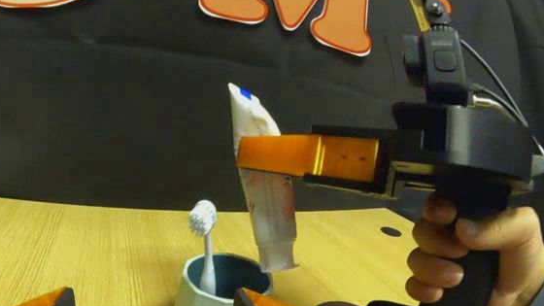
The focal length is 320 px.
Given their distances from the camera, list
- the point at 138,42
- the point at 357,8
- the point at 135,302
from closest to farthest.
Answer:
the point at 135,302 < the point at 138,42 < the point at 357,8

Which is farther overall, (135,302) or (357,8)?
(357,8)

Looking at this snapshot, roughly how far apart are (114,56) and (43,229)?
34.3 cm

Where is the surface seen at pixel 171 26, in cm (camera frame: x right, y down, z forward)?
(-14.7, -23.5, 44.8)

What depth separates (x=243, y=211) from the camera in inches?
25.84

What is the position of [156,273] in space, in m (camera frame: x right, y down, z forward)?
(-0.147, 0.190, 0.376)

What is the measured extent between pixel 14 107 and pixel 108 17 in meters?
0.232

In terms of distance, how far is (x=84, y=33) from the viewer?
385mm

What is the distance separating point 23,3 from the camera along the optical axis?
315 millimetres

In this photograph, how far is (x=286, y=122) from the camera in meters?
0.617

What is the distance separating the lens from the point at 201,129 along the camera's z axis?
1.770ft

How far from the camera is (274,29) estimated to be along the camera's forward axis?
53.3 cm

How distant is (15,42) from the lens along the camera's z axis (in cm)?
33.2

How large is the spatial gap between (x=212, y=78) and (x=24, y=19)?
0.337 m

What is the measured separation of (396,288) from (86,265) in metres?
0.509

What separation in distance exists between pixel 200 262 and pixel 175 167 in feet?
1.017

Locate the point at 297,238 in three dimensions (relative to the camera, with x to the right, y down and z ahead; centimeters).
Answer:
(6.0, 18.9, 60.3)

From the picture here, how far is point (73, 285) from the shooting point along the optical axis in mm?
291

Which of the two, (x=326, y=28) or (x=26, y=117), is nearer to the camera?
(x=26, y=117)

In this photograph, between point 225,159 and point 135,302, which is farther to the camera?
point 225,159

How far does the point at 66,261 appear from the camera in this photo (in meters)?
0.327

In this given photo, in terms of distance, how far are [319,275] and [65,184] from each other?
1.573 feet

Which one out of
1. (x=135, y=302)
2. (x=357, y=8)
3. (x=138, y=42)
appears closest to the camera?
(x=135, y=302)
